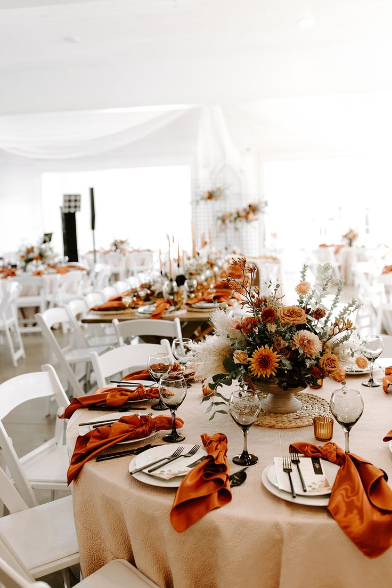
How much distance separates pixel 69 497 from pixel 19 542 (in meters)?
0.30

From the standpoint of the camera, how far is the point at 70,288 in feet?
26.2

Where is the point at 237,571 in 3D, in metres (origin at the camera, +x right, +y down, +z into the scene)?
(0.11, 0.70, 1.32)

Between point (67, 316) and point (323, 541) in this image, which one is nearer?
point (323, 541)

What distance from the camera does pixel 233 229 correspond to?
38.6 ft

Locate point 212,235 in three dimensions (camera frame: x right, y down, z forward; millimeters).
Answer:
(383, -1326, 11867)

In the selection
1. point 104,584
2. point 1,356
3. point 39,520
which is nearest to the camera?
point 104,584

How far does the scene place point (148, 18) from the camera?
200 inches

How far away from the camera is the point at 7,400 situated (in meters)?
2.22

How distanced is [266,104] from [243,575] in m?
10.1

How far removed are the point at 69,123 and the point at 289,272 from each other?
7076 millimetres

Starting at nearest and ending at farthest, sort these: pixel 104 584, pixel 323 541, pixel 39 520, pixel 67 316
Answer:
pixel 323 541 < pixel 104 584 < pixel 39 520 < pixel 67 316

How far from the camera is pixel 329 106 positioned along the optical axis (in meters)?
9.94

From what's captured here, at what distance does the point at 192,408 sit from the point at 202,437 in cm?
40

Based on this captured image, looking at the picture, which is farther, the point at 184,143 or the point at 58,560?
the point at 184,143

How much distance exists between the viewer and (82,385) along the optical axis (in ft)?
16.1

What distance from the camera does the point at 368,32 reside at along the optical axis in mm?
5594

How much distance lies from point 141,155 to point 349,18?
8831 mm

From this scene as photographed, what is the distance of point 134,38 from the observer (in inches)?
222

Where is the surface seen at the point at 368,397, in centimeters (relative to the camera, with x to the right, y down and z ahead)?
(70, 42, 211)

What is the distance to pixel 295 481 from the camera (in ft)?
4.65

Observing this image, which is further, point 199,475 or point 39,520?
point 39,520

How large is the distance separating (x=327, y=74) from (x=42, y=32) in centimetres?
323
